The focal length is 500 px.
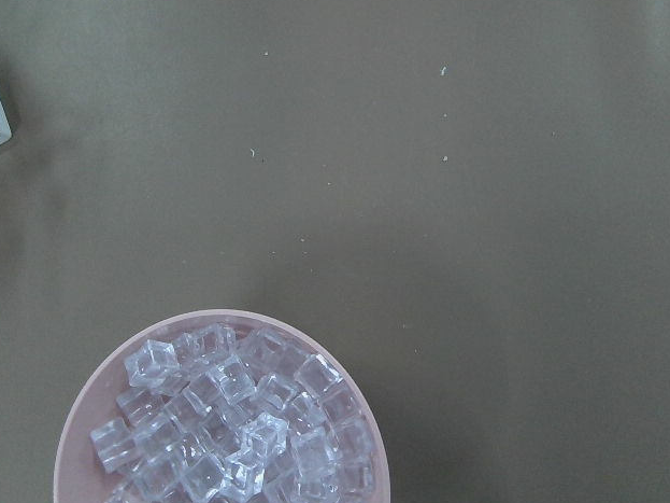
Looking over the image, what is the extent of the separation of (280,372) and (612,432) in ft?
0.761

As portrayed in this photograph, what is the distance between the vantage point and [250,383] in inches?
12.44

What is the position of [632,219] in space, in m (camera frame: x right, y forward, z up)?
(0.214, 0.358, 0.023)

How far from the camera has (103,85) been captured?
0.440m

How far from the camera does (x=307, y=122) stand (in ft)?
1.333

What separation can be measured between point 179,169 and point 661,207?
371mm

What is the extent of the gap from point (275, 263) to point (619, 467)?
11.14 inches

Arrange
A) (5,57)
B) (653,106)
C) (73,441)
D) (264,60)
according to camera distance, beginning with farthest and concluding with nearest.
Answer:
1. (5,57)
2. (264,60)
3. (653,106)
4. (73,441)

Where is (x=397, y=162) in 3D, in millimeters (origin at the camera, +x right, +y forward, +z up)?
(49, 390, 70)

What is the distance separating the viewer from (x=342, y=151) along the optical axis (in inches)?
15.68

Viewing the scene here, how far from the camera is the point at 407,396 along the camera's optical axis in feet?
1.198

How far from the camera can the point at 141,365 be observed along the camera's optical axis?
31.1 centimetres

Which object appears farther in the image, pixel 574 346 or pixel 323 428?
pixel 574 346

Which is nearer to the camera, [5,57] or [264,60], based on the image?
[264,60]

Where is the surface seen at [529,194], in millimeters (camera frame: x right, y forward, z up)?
(145, 372, 42)

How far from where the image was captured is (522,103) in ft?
1.253

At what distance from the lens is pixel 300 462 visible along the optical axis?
12.16 inches

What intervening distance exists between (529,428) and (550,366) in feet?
0.149

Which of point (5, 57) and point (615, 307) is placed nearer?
point (615, 307)

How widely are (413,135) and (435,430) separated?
0.728ft

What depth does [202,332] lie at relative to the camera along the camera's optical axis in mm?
317

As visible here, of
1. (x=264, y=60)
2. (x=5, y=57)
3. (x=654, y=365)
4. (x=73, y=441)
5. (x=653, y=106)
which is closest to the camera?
(x=73, y=441)

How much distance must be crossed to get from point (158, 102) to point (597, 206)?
36.1cm
